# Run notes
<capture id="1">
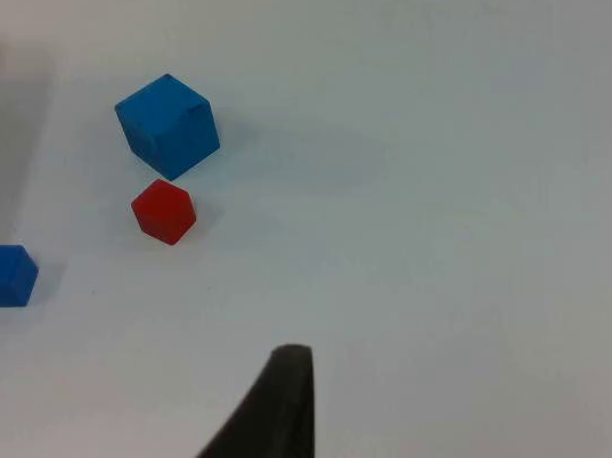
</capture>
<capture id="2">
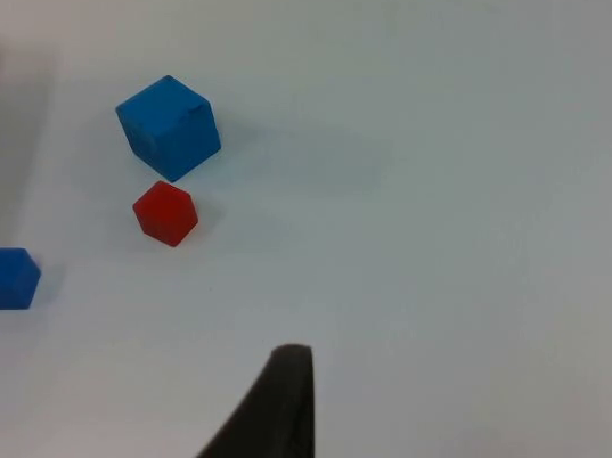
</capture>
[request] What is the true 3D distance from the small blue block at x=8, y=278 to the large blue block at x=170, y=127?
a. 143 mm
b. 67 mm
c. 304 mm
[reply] a
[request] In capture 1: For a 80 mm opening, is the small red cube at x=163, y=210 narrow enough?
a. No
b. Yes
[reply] b
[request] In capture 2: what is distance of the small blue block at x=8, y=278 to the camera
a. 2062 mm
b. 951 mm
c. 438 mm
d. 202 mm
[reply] c
